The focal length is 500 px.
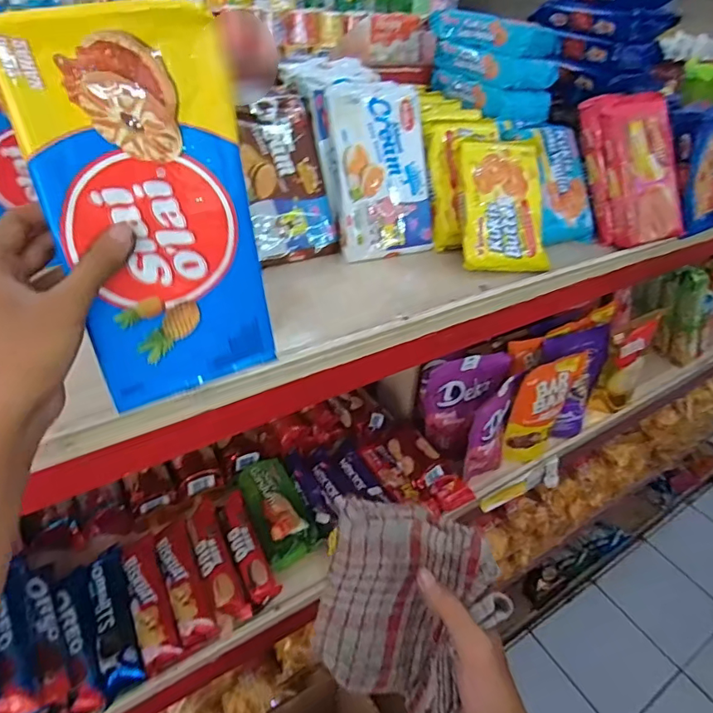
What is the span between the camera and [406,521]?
0.380 metres

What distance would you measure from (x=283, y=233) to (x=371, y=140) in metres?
0.155

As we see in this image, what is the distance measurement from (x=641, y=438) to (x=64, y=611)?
121.7cm

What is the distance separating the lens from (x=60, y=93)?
0.253m

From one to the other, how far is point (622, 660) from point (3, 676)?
162.2 centimetres

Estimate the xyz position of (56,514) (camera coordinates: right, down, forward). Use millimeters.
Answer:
(-418, 218, 726)

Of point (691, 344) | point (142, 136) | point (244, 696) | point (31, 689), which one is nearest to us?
point (142, 136)

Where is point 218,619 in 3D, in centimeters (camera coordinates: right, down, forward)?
(-17.3, 32.9, 66.1)

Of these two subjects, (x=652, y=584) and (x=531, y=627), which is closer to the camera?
(x=531, y=627)

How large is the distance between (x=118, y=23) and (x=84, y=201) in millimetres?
95

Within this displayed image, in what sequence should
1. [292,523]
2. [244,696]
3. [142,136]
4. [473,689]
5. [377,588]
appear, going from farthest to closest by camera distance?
[244,696] → [292,523] → [377,588] → [473,689] → [142,136]

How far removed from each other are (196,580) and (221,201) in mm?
541

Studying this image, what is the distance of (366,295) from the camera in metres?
0.560

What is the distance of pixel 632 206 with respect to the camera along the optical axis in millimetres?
660

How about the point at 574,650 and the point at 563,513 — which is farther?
the point at 574,650

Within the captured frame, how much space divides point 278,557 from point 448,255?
47.7 cm

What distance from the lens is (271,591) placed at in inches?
26.97

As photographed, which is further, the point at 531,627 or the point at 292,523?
the point at 531,627

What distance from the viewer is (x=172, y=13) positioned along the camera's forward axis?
0.262 meters

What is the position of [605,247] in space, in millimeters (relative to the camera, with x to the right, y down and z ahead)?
(362, -159, 710)

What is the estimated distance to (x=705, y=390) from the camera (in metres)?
1.291

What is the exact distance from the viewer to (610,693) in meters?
1.451

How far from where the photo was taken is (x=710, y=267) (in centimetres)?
121.7
